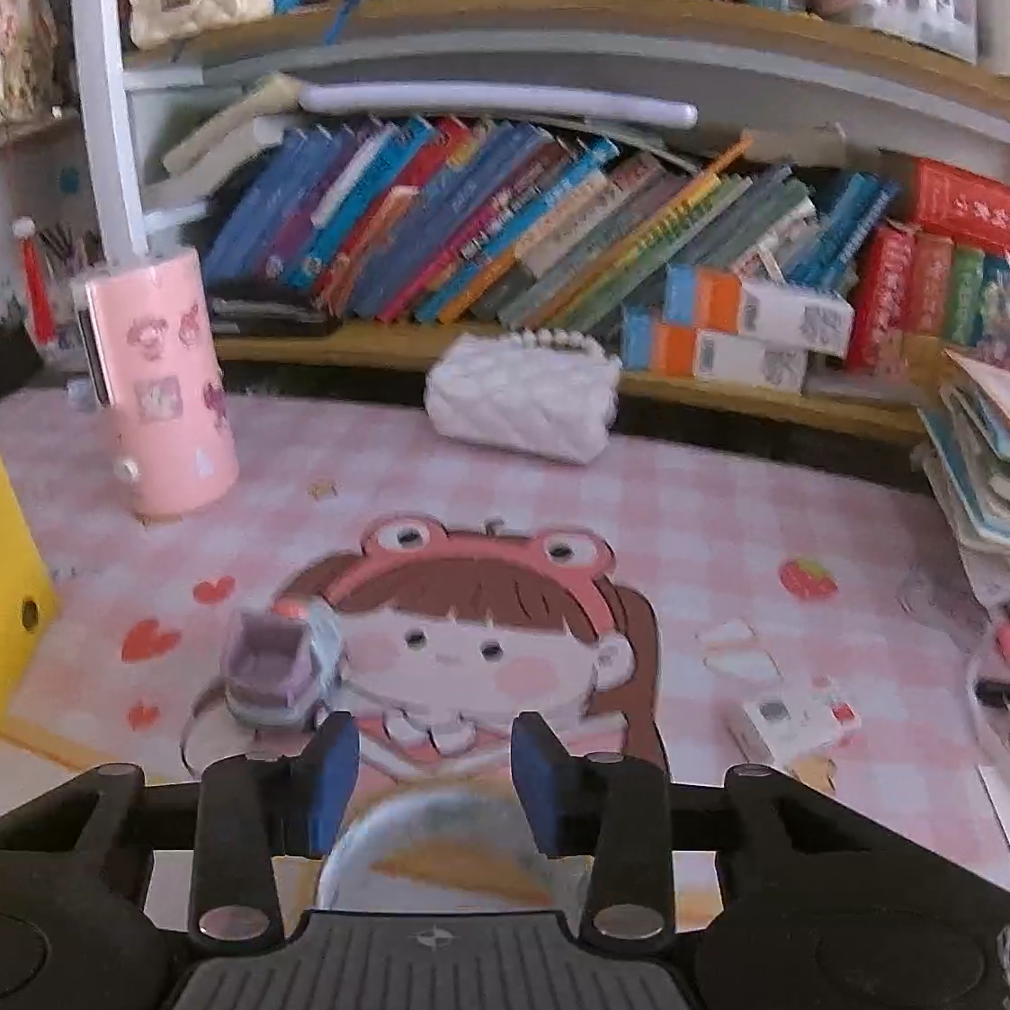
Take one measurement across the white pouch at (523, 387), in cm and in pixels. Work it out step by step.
Real span: about 12.6 cm
Edge pixels: (432, 369), (616, 406)
Span in the image = sqrt((616 - 432)^2 + (406 - 369)^2) = 188 px
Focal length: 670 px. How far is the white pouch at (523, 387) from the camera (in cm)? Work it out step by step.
Depth = focal length * real span / span in the image = 670 * 12.6 / 188 = 44.9 cm
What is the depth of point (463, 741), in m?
0.272
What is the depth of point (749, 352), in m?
0.446
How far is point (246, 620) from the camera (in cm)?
27.3
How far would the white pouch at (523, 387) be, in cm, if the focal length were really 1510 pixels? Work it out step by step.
Depth = focal length * real span / span in the image = 1510 * 12.6 / 188 = 101.2 cm
